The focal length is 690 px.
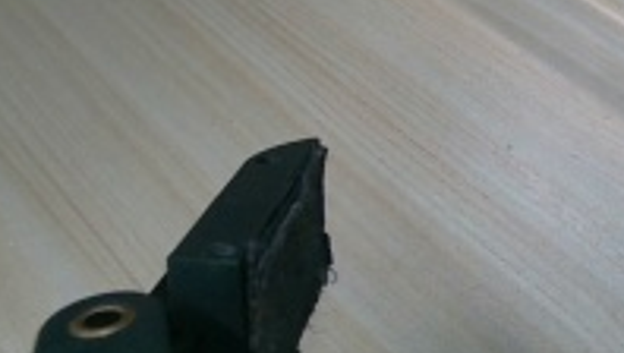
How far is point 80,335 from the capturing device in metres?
0.068

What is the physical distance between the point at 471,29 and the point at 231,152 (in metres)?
0.072

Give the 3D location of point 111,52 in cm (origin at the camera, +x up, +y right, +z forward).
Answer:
(3.6, -5.6, 21.0)

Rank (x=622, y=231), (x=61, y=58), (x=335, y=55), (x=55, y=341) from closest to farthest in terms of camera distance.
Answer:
(x=55, y=341)
(x=622, y=231)
(x=335, y=55)
(x=61, y=58)

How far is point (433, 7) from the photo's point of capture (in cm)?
19.2

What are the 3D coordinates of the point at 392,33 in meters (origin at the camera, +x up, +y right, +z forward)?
(0.040, 0.023, 0.191)

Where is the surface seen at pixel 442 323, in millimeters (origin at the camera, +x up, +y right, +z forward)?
(-32, 28, 147)

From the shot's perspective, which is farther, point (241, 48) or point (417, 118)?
point (241, 48)

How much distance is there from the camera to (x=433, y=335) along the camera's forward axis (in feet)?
0.481

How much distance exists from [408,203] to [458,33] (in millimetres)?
54

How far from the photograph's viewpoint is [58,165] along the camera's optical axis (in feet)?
0.636

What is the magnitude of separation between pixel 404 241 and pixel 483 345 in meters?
0.030

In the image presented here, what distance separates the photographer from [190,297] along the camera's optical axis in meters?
0.071

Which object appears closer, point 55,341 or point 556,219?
point 55,341

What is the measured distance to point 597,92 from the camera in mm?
165

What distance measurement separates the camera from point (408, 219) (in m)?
0.161

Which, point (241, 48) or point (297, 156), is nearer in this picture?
point (297, 156)

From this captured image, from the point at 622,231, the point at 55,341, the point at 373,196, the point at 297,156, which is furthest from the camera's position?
the point at 373,196

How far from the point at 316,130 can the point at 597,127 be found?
0.071 m

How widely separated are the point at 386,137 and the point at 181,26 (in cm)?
7.5

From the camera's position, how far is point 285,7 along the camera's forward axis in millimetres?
204

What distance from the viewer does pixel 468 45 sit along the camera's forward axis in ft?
0.599

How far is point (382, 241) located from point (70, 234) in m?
0.077
